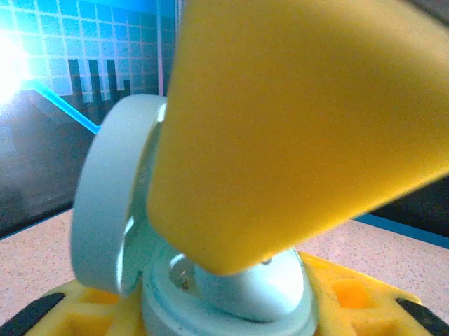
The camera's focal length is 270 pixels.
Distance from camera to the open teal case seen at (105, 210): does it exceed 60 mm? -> Nope.
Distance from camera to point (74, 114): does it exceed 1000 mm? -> Nope.
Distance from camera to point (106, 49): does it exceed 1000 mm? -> Nope.
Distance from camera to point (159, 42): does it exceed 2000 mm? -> Nope.
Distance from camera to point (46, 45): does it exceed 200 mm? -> Yep.
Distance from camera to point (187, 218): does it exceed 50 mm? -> Nope.
